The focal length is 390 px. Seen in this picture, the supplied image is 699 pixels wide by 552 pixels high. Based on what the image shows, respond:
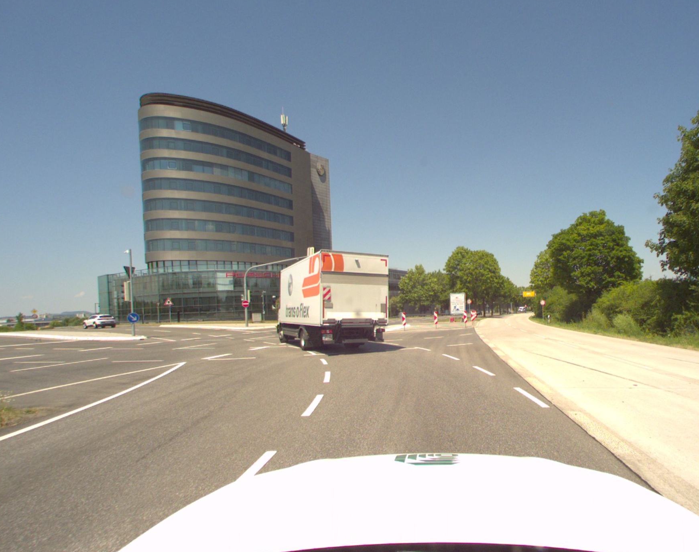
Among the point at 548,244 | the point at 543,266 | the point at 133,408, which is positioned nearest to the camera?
the point at 133,408

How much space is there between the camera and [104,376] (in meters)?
10.9

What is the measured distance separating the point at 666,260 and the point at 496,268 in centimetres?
4728

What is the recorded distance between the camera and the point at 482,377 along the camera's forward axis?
804 centimetres

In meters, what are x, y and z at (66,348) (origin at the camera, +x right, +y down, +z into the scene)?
(-12.99, 3.46, 20.95)

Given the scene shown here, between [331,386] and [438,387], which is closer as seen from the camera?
[438,387]

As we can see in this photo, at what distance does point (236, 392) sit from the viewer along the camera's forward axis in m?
7.83

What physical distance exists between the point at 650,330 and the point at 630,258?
15405mm

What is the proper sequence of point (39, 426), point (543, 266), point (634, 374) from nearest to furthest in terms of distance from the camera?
point (39, 426)
point (634, 374)
point (543, 266)

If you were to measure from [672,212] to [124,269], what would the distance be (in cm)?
3198

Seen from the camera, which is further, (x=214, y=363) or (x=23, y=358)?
(x=23, y=358)

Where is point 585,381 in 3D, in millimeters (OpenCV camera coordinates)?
(4855, 2133, 7140)

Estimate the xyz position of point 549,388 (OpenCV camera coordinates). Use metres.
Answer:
(3.78, 2.08, 6.67)

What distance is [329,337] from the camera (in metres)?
13.4

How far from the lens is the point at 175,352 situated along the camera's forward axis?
17.0 m

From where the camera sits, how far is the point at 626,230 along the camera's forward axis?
1417 inches

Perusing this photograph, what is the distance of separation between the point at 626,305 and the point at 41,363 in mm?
30489

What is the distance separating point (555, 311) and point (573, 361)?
47537 millimetres

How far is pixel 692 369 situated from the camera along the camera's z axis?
26.4 ft

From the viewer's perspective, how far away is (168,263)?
75759 millimetres

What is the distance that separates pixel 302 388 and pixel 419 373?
277 cm

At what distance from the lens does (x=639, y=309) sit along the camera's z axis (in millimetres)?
22343
